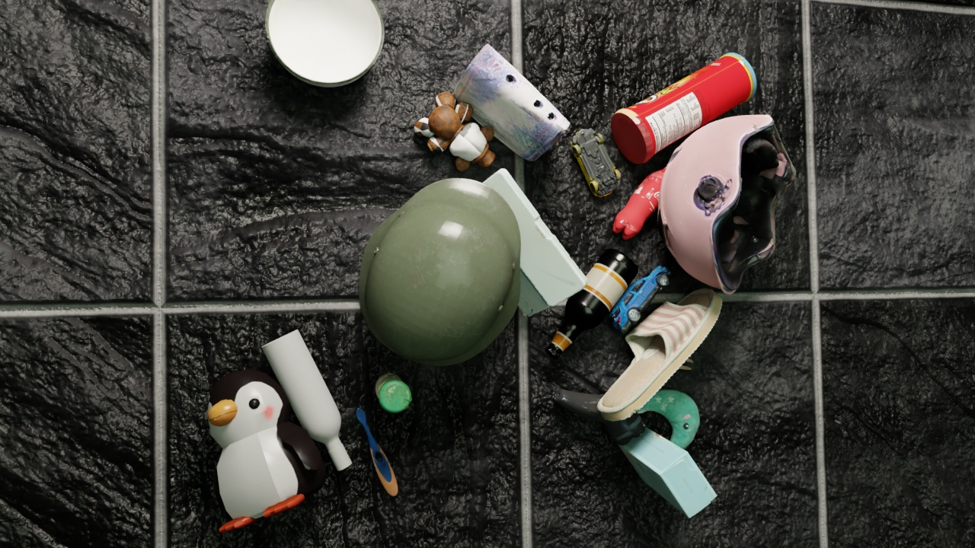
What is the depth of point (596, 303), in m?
0.999
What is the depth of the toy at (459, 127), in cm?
99.8
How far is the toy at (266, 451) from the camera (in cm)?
90.6
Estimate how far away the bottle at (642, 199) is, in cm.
106.5
